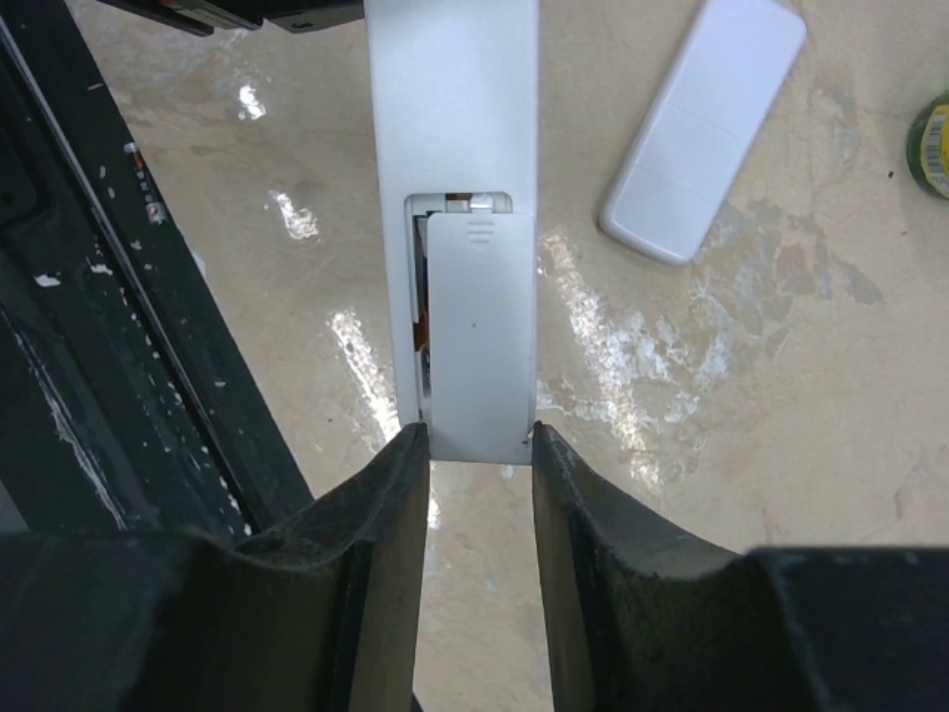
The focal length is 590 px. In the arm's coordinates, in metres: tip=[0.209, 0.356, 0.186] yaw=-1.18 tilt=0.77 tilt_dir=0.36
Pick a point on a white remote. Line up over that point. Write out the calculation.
White remote: pixel (736, 58)
Spot straight below the gripper: (480, 435)
Error right in the picture ≈ 0.129 m
Error up in the picture ≈ 0.153 m
Picture right, in the arm's axes = (cos(yaw), sin(yaw)) = (cos(-1.18), sin(-1.18)) = (0.381, -0.925)
Picture up, in the arm's axes = (-sin(yaw), cos(yaw)) = (0.925, 0.381)
Move = error right · picture right + error up · picture up = 0.129 · (0.381, -0.925) + 0.153 · (0.925, 0.381) = (0.191, -0.061) m
Target = tip + move = (0.209, 0.356) + (0.191, -0.061) = (0.400, 0.295) m
Length of the move = √(0.191² + (-0.061)²) = 0.201 m
Lined up to begin with (within 0.02 m)? 0.201 ≥ 0.02, so no
